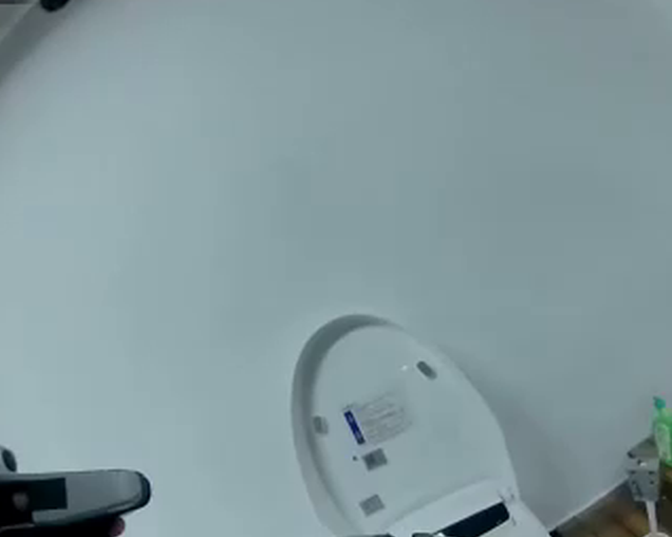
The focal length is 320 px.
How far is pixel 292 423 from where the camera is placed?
0.627m

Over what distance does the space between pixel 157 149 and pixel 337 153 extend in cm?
45.9

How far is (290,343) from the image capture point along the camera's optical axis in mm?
750

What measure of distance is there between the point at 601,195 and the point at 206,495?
4.562 ft

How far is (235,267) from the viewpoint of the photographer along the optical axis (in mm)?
780

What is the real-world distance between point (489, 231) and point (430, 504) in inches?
26.79

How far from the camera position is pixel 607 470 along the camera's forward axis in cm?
65.8

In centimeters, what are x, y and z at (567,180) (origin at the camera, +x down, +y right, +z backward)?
(-27.9, 60.0, -76.2)

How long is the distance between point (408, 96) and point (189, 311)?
0.749 m

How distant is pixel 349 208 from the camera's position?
2.570ft

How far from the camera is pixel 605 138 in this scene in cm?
77.0

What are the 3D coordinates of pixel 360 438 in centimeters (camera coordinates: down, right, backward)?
(37.1, 4.5, -63.7)

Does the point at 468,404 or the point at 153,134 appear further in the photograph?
the point at 153,134

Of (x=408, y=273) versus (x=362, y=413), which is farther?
(x=408, y=273)

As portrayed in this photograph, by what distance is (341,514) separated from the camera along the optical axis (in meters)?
0.587

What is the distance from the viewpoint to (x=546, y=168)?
76.9 centimetres

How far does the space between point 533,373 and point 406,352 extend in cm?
38.0

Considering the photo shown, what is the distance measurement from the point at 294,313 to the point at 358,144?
429mm

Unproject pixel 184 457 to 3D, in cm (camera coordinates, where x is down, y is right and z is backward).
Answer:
(46.6, -42.7, -73.3)

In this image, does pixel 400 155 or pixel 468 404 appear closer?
pixel 468 404

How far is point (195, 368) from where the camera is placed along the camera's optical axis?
75.7cm
